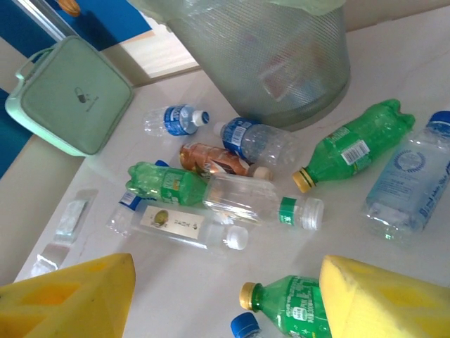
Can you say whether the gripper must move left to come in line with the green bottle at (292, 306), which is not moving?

No.

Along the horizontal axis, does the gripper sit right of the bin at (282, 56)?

No.

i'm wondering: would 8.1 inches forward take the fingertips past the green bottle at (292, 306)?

Yes.

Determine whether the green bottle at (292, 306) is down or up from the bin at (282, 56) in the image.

Down.

